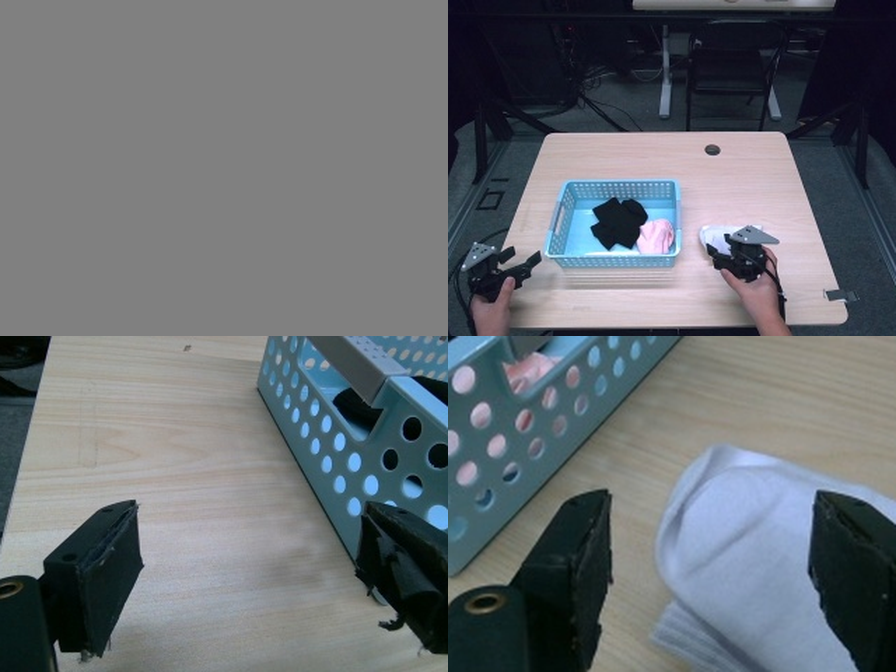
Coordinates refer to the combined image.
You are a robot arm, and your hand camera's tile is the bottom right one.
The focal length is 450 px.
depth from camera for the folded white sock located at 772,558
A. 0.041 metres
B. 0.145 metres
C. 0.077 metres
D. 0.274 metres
B
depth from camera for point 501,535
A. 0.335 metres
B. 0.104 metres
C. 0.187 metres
C
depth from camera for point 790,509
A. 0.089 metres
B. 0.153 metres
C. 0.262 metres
B
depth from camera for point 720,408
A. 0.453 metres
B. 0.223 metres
B
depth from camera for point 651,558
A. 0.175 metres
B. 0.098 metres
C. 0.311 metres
A
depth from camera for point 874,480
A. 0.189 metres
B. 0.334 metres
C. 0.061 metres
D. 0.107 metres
A
